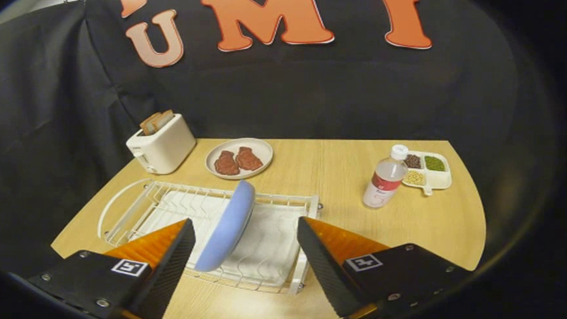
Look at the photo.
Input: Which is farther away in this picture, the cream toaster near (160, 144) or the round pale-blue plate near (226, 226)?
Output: cream toaster
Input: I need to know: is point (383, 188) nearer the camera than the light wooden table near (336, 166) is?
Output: yes
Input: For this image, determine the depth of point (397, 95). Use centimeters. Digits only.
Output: 54.7
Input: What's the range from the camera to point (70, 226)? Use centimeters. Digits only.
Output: 39.4
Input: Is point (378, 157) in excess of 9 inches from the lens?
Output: yes
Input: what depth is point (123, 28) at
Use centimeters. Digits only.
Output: 49.9
